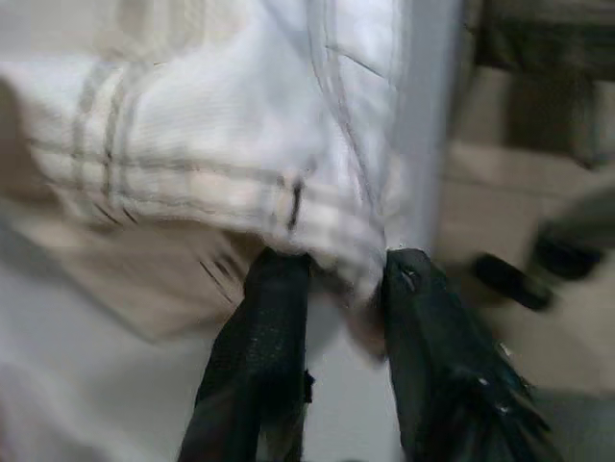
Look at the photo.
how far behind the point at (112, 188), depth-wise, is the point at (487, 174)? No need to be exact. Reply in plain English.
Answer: Around 77 cm deeper.
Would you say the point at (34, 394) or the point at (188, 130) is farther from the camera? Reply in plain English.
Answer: That would be the point at (34, 394).
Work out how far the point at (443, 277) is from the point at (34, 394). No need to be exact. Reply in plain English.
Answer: Estimated: 19 cm.
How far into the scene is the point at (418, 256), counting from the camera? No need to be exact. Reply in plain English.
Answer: The point at (418, 256) sits about 8 cm away.
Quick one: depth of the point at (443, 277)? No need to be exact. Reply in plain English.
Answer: Its depth is about 8 cm.
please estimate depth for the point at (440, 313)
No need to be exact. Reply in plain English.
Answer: Around 7 cm.
